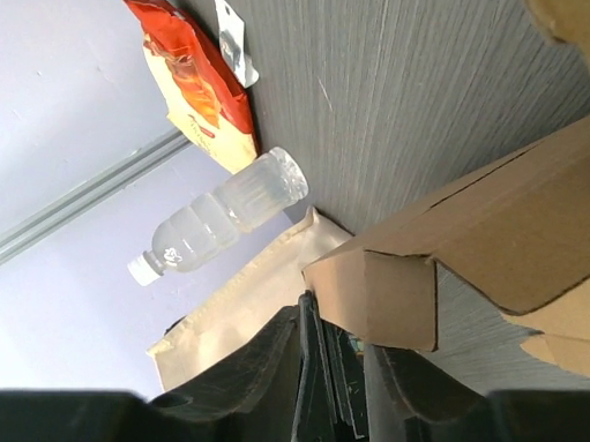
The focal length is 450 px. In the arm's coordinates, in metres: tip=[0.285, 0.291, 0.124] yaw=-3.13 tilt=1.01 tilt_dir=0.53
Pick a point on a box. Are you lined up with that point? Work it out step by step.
Box: pixel (559, 231)
Where the gripper would land if it went straight down: (567, 153)
Error right in the picture ≈ 0.021 m
Error up in the picture ≈ 0.065 m (as if seen from straight overhead; perspective puts the point's pixel below the landing spot)
Picture right, in the arm's axes = (cos(yaw), sin(yaw)) = (cos(-3.13), sin(-3.13)) = (-1.000, -0.012)
Picture up, in the arm's axes = (-sin(yaw), cos(yaw)) = (0.012, -1.000)
Move = error right × picture right + error up × picture up = 0.021 × (-1.000, -0.012) + 0.065 × (0.012, -1.000) = (-0.020, -0.065) m
New position = tip + move = (0.285, 0.291) + (-0.020, -0.065) = (0.265, 0.226) m
Length of the move = √((-0.020)² + (-0.065)²) = 0.068 m
Lined up (within 0.02 m)? 0.068 ≥ 0.02, so no
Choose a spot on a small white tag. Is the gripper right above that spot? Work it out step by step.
Small white tag: pixel (238, 60)
Where the gripper would land if it went straight down: (567, 153)
Error right in the picture ≈ -0.262 m
Error up in the picture ≈ -0.190 m (as if seen from straight overhead; perspective puts the point's pixel above the landing spot)
Picture right, in the arm's axes = (cos(yaw), sin(yaw)) = (cos(-3.13), sin(-3.13)) = (-1.000, -0.012)
Picture up, in the arm's axes = (-sin(yaw), cos(yaw)) = (0.012, -1.000)
Move = error right × picture right + error up × picture up = -0.262 × (-1.000, -0.012) + (-0.190) × (0.012, -1.000) = (0.260, 0.193) m
New position = tip + move = (0.285, 0.291) + (0.260, 0.193) = (0.545, 0.484) m
Length of the move = √(0.260² + 0.193²) = 0.324 m
Lined up (within 0.02 m)? 0.324 ≥ 0.02, so no
